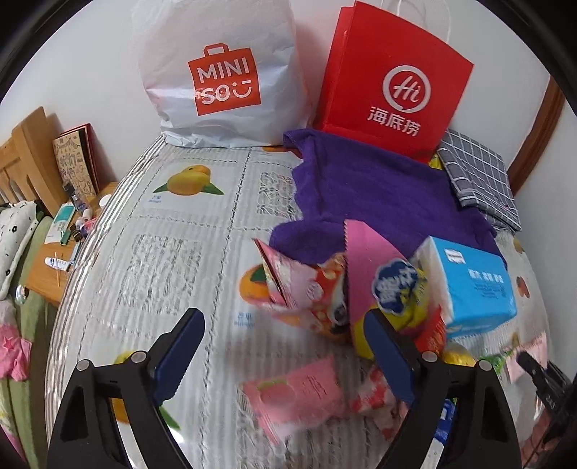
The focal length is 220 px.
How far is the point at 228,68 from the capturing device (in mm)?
204

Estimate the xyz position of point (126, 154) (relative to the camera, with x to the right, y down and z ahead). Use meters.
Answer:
(-0.412, -0.252, 0.431)

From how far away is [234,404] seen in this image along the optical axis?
0.424ft

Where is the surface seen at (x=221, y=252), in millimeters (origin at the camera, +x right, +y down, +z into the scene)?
(-59, 2, 203)

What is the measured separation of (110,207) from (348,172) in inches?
13.29

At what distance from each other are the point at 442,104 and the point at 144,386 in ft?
1.514

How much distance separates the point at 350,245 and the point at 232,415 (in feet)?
0.502

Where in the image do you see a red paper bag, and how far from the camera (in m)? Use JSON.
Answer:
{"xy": [392, 79], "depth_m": 0.224}

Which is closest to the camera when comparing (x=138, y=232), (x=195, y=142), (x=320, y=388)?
(x=320, y=388)

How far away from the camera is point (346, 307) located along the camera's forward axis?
147mm

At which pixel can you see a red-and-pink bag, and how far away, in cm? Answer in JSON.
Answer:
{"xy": [299, 284], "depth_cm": 13.8}

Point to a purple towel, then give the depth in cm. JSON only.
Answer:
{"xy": [367, 191], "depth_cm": 29.1}

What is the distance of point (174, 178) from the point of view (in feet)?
0.825

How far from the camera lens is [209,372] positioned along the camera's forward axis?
14.1cm

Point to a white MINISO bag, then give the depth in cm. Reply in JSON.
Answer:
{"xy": [216, 72], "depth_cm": 20.9}

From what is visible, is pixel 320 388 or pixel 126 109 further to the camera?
pixel 126 109

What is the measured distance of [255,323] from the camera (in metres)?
0.170

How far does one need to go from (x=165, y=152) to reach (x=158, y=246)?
0.621 ft

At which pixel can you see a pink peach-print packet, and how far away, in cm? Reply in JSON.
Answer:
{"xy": [292, 397], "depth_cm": 12.1}

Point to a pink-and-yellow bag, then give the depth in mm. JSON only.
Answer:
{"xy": [382, 284], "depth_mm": 141}

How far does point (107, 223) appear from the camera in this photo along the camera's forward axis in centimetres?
20.0

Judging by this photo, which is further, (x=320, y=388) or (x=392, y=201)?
(x=392, y=201)

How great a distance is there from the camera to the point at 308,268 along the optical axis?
0.145m
